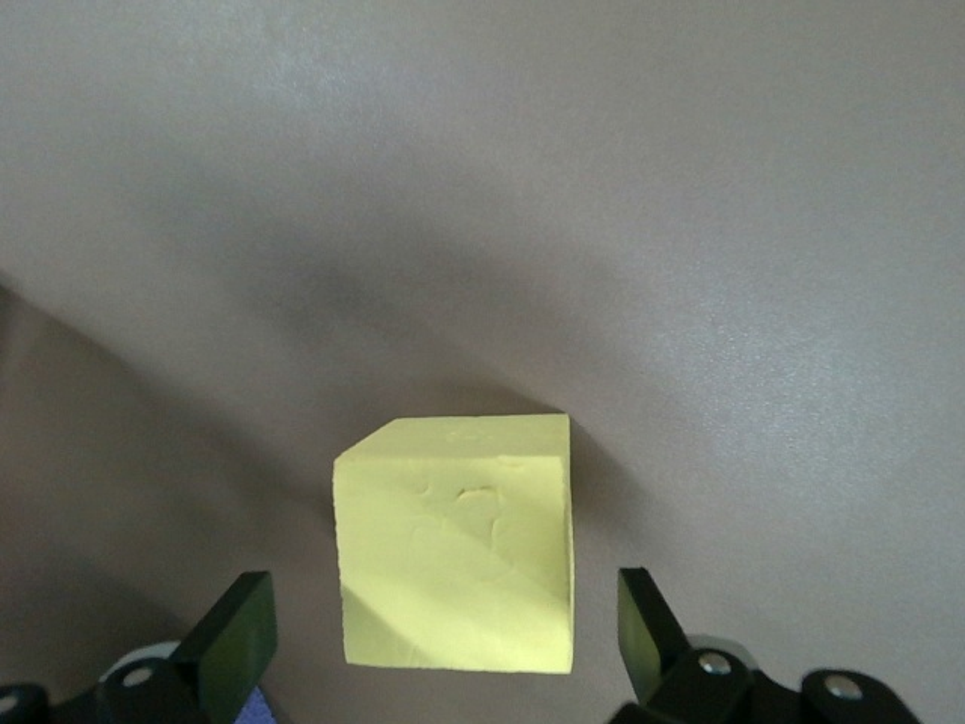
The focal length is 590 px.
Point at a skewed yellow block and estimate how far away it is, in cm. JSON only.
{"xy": [454, 521], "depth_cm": 15.3}
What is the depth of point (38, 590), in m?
0.240
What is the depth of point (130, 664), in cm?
10.3
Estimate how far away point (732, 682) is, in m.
0.099
